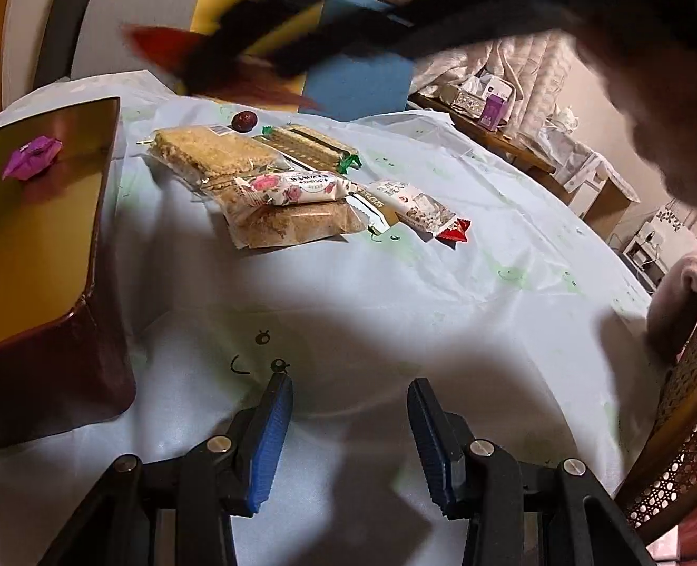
- what is distance between the point at 402,209 and the pink floral bar near 292,189
Report lengths in centimetres.
- approx 12.5 cm
- The pink floral bar near 292,189 or the wafer pack near 307,144, which one's closer?
- The pink floral bar, it seems.
- The white nut pack near 418,205 is how far from the camera? Report lengths in centimetres.
- Depth: 28.1 cm.
- How much greater is the camera distance to the dark round date near 244,120 than to the pale blue tablecloth near 402,310? Report lengths in centimetres.
- About 13.2 cm.
- Checking: how far is the point at 497,458 from my camera right now? Report lengths in centimetres.
- It's 6.6 cm away.
- Could you estimate how far the point at 532,117 is from the camera? Report lengths in centimetres.
- It's roughly 131.3 cm from the lens.
- Hey, which is nearer the camera, the point at 314,380 or the point at 402,209?
- Should be the point at 314,380.
